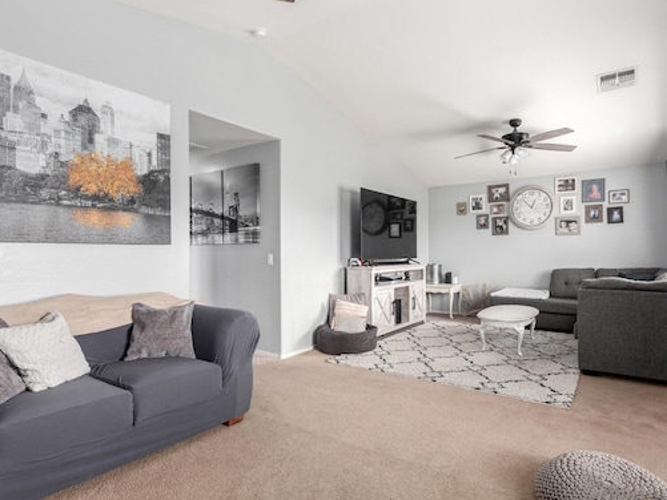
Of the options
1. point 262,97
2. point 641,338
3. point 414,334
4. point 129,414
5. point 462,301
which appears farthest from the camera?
point 462,301

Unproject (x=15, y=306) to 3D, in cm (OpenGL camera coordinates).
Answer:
(-181, -32, -237)

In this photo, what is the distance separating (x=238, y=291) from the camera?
4525mm

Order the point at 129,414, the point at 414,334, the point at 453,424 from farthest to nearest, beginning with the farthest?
the point at 414,334
the point at 453,424
the point at 129,414

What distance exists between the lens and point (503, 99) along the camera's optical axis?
13.7ft

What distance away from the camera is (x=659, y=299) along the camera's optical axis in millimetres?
2968

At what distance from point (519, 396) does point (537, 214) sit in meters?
4.10

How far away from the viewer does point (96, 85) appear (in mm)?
2840

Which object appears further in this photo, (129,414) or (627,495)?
(129,414)

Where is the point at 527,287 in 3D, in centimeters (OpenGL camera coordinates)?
(314, -61, -617)

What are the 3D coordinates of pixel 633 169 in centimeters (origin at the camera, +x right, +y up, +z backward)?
(431, 116, -542)

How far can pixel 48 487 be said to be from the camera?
1774 mm

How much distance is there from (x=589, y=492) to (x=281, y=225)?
3324 millimetres

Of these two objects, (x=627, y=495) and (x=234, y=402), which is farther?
(x=234, y=402)

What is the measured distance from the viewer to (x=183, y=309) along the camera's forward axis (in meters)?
2.67

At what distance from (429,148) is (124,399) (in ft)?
16.2

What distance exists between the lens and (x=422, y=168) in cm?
640

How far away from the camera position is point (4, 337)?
197 cm

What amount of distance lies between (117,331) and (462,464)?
2.20 m

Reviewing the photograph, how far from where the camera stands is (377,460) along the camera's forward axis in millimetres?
2046

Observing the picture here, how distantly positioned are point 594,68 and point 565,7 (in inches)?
35.2

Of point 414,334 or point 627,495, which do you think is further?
point 414,334

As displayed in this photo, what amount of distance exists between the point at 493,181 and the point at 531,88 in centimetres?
271
